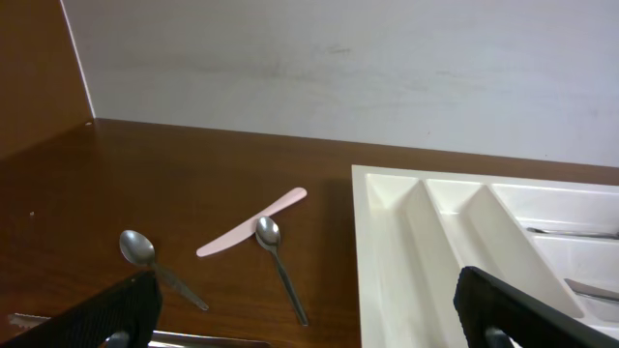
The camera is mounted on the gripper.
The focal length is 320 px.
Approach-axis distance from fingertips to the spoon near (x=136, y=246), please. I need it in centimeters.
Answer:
That'd be 18.4 centimeters.
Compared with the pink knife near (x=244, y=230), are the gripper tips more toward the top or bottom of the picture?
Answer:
The gripper tips are nearer the bottom of the picture than the pink knife near (x=244, y=230).
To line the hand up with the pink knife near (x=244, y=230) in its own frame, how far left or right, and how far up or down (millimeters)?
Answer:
Move 79 millimeters to the left and 151 millimeters down.
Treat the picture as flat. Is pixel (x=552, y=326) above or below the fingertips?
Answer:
Pixel (x=552, y=326) appears below the fingertips in the picture.
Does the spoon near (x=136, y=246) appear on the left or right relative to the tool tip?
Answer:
Pretty sure it's left.
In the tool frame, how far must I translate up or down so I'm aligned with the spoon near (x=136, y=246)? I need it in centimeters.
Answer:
The gripper's vertical error to the spoon near (x=136, y=246), expressed in its own frame, is 13.4 centimeters down.
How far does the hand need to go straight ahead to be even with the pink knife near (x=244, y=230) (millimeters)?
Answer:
About 235 millimeters.
